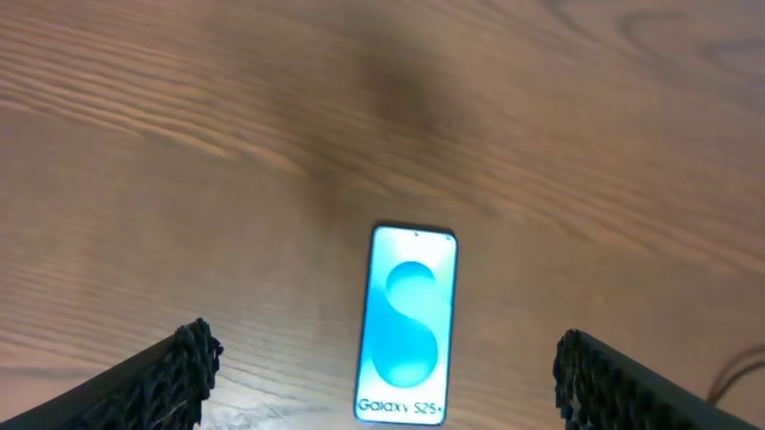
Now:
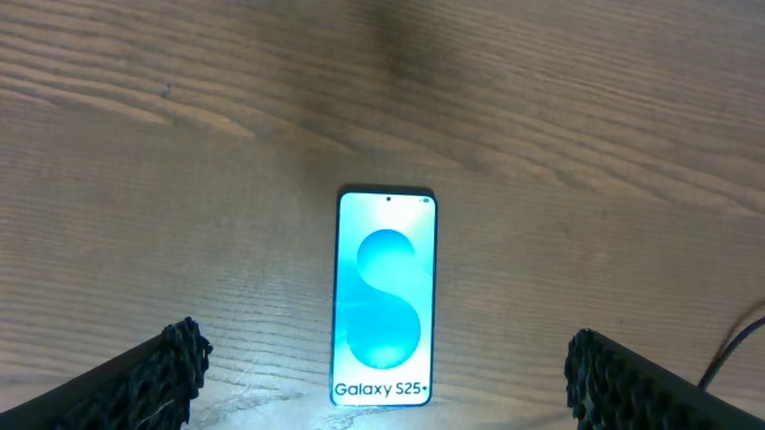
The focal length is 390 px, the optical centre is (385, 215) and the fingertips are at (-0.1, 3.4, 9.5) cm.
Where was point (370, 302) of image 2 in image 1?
[396, 325]
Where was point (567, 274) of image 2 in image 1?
[569, 313]
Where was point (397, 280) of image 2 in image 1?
[420, 307]
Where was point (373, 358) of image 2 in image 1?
[395, 377]
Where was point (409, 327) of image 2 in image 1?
[428, 351]
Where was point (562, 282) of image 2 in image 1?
[564, 321]
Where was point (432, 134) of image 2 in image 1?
[455, 183]
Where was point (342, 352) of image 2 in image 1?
[367, 370]
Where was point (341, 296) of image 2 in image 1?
[370, 318]
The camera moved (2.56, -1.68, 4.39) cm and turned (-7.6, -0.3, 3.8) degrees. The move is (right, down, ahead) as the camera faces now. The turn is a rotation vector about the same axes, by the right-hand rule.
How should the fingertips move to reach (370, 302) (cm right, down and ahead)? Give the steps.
In image 1: (396, 325)
Lens distortion: small
Corrected for the turn = (396, 325) rotated by (7.6, 0.3, -3.8) degrees = (403, 270)
Shift in x = 403 - 370 = 33 px
Pixels from centre = 403 - 385 = 18 px
Depth = (focal length × move right - pixels from centre × move ahead) / shift = (390 × 2.56 - 18 × 4.39) / 33 = (998.4 - 79.02) / 33 = 919.38 / 33 = 27.9 cm
Right of the camera = (x - centre x) × depth / focal length = (370 - 385) × 27.9 / 390 = -1.1 cm
Down from the camera = (y - centre y) × depth / focal length = (302 - 215) × 27.9 / 390 = 6.2 cm
From the fingertips = (right, down, depth) - fingertips = (-1.1, 6.2, 27.9) - (-0.1, 3.4, 9.5) = (-1.0, 2.8, 18.4) cm
If I closed now, would that point be between the fingertips? no
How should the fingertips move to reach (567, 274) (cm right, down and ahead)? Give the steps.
In image 1: (569, 313)
Lens distortion: small
Corrected for the turn = (569, 313) rotated by (7.6, 0.3, -3.8) degrees = (572, 248)
Shift in y = 248 - 274 = -26 px
Pixels from centre = 248 - 215 = 33 px
Depth = (focal length × move down - pixels from centre × move ahead) / shift = (390 × (-1.68) - 33 × 4.39) / (-26) = (-655.2 - 144.87) / (-26) = -800.07 / (-26) = 30.8 cm
Right of the camera = (x - centre x) × depth / focal length = (567 - 385) × 30.8 / 390 = 14.4 cm
Down from the camera = (y - centre y) × depth / focal length = (274 - 215) × 30.8 / 390 = 4.7 cm
From the fingertips = (right, down, depth) - fingertips = (14.4, 4.7, 30.8) - (-0.1, 3.4, 9.5) = (14.5, 1.3, 21.3) cm
If I closed now, would that point be between the fingertips? no
